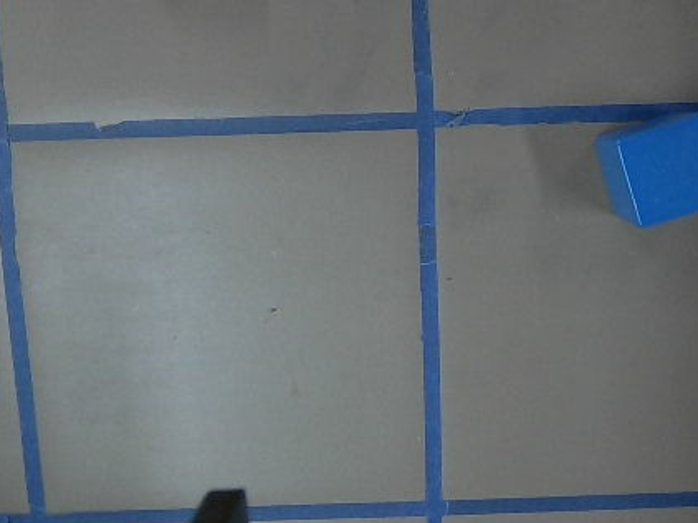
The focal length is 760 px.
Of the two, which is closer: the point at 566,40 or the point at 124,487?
the point at 566,40

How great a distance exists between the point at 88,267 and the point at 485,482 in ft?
0.898

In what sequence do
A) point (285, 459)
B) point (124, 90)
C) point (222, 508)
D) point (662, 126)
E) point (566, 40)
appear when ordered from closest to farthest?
point (222, 508), point (662, 126), point (566, 40), point (124, 90), point (285, 459)

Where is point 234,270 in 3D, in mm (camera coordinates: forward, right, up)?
(465, -68, -5)

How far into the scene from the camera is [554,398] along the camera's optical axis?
0.463 m

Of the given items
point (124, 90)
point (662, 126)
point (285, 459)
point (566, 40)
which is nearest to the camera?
point (662, 126)

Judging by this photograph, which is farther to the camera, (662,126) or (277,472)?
(277,472)

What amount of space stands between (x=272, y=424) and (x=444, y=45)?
0.250m

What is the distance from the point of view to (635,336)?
0.451 metres

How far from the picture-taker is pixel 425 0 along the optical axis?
425 mm

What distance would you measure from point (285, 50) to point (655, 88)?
21.5 centimetres

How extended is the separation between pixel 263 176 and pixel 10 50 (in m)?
0.160

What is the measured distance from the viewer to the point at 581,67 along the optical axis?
424 mm

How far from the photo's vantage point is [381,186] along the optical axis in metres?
0.448

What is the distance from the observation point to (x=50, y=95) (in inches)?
17.91

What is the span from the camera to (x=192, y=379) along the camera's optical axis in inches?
18.91

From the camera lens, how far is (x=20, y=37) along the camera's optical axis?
450mm

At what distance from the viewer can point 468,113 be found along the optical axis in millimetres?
435

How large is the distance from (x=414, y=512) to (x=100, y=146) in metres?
0.291

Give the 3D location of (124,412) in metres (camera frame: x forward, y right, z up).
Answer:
(0.488, -0.136, -0.092)

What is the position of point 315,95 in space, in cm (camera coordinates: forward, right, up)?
(44.1, -2.0, 9.6)

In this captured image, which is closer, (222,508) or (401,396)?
(222,508)

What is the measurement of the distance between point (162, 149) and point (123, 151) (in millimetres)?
23
